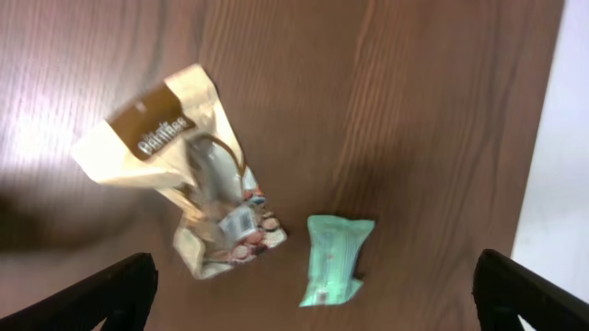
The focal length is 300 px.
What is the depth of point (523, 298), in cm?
7.3
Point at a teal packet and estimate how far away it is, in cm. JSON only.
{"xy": [338, 233], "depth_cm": 36.9}
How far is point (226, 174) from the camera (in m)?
0.352
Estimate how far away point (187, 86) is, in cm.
32.2
